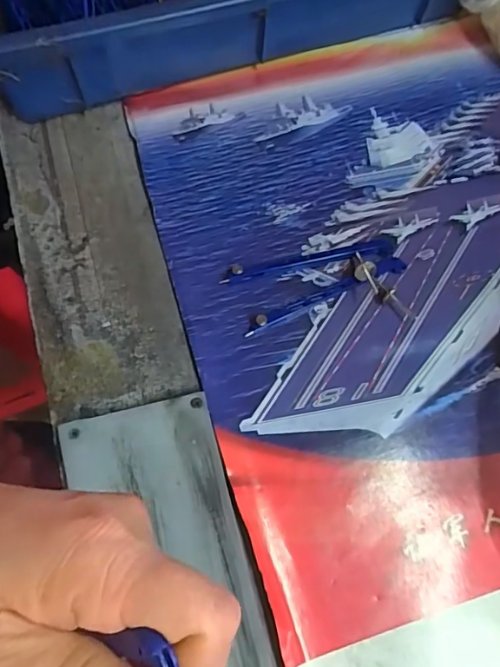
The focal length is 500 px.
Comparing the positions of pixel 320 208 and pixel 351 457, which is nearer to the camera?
pixel 351 457

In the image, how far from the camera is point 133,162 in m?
0.392

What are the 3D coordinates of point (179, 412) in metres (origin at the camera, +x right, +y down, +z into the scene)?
(-0.045, 0.051, 0.319)

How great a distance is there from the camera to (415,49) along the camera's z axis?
441 mm

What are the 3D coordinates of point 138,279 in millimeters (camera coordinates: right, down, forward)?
(-80, -39, 361)

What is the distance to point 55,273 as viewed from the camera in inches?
14.09

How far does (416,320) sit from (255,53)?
0.251 meters

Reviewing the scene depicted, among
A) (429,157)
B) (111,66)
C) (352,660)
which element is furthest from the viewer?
(429,157)

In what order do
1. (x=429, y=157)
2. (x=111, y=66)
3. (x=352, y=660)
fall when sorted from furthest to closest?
1. (x=429, y=157)
2. (x=111, y=66)
3. (x=352, y=660)

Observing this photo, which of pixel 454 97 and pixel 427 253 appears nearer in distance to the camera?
pixel 427 253

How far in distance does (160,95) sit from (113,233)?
0.430 feet

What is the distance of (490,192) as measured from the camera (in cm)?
39.5

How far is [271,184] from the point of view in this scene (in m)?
0.393

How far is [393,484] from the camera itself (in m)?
0.316

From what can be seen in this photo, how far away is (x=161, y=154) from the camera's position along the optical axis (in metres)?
0.395

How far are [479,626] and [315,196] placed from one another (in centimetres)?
30.7

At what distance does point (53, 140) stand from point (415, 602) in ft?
1.367

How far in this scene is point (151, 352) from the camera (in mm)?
341

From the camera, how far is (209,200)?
0.385m

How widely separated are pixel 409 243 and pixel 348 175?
0.073m

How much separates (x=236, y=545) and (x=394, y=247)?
0.775 ft

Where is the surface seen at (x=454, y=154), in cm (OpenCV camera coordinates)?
(16.5, -14.5, 40.8)

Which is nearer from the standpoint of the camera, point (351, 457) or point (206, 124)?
point (351, 457)
